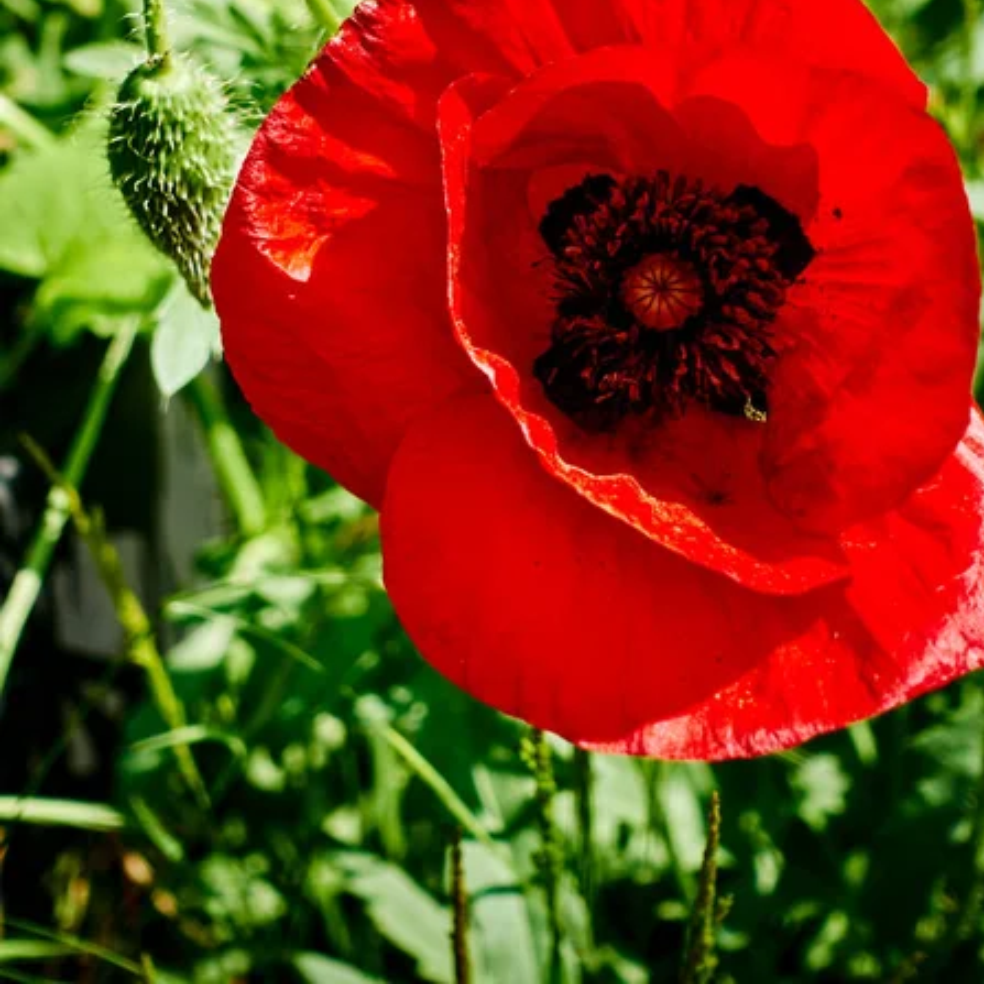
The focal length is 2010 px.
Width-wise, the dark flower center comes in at 2.8 cm.
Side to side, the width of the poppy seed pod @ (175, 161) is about 1.1 cm.
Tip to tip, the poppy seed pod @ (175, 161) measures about 2.1 cm.
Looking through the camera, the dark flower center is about 18.8 cm away.
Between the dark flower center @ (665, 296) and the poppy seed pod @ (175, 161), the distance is 4.7 cm.
